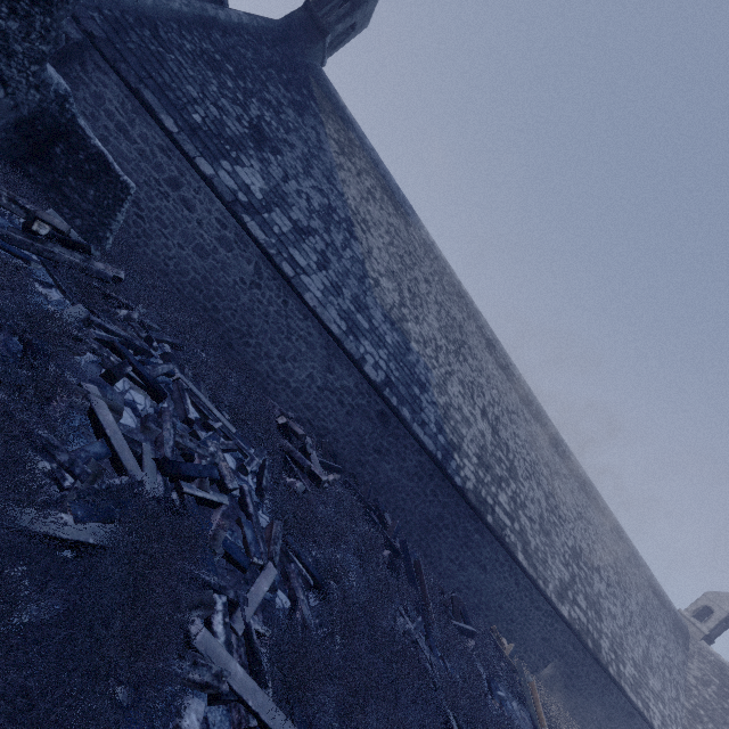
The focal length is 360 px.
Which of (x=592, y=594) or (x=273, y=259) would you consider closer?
(x=273, y=259)

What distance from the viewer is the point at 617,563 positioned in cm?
2025

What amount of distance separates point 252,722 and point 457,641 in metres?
7.61

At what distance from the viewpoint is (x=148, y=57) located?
8812 millimetres

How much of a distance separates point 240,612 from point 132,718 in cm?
150

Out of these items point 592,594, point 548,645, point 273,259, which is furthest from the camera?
point 592,594

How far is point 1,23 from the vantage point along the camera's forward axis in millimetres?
4594

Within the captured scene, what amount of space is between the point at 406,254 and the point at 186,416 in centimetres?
1119

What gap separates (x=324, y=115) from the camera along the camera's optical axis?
13547mm

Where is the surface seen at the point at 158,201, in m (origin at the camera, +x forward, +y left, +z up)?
(8.98, 5.06, 4.03)

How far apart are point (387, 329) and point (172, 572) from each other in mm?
9550

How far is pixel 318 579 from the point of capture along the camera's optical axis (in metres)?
5.68

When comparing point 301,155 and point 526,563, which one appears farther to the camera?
point 526,563

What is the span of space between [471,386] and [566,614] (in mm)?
9515

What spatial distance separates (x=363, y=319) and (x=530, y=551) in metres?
10.9

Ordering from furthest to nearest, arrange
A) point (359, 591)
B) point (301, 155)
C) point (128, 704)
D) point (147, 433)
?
point (301, 155), point (359, 591), point (147, 433), point (128, 704)

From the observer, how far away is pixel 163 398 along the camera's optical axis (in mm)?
5477

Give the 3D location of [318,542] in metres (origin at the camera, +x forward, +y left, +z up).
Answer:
(6.61, 0.84, -3.23)

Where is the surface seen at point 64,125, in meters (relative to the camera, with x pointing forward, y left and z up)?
(6.30, 5.19, 4.13)

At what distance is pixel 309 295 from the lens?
9977 mm

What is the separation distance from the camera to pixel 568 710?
15453 millimetres

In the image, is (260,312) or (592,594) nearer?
(260,312)

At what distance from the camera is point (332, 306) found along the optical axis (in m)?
10.5
